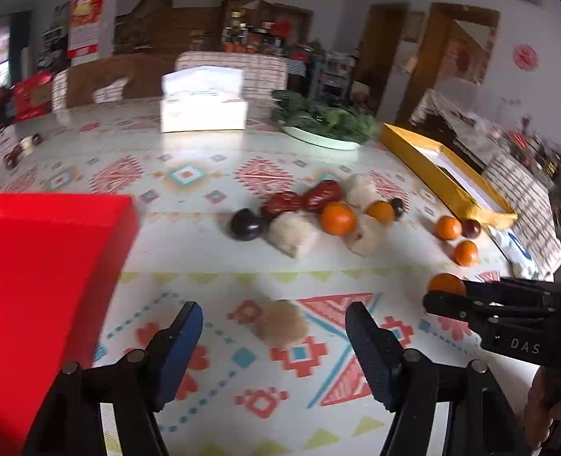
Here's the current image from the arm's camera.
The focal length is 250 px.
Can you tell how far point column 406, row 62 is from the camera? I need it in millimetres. 2087mm from the camera.
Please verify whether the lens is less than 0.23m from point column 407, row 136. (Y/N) N
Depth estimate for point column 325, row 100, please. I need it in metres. Somewhere near 3.575m.
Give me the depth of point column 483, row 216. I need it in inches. Looks like 12.1in.
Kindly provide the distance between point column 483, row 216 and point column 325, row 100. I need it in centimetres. Estimated: 386.7cm.
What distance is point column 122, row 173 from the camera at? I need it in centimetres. The depth is 25.1cm.
